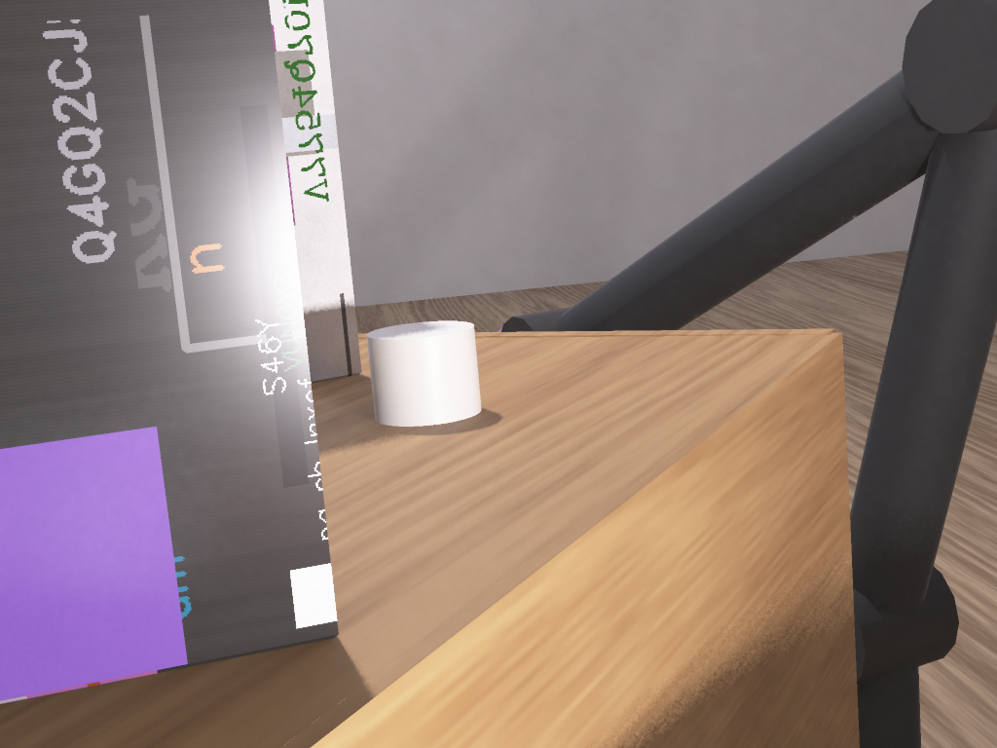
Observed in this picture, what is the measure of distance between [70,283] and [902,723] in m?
0.621

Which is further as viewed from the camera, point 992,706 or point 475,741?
point 992,706

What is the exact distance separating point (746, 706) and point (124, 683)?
0.197m

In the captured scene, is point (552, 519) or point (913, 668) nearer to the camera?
point (552, 519)

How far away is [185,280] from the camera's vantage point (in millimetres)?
209

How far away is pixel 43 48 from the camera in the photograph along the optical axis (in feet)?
0.649

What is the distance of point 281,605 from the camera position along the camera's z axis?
0.220 m

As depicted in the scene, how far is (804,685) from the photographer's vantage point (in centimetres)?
41.9

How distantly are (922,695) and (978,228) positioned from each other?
424 millimetres

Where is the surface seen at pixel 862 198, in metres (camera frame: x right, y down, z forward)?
(0.170, -0.082, 0.665)

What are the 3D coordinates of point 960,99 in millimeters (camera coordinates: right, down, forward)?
(192, -114, 592)

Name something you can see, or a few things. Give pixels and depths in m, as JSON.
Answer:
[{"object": "cylinder", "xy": [424, 373], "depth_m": 0.372}]

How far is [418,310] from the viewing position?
303.2 centimetres

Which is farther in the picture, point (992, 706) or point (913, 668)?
point (992, 706)

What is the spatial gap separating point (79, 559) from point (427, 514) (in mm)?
94

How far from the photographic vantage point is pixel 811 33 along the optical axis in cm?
322.4

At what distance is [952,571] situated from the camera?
1.162m

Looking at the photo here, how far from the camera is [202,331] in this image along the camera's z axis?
8.28 inches
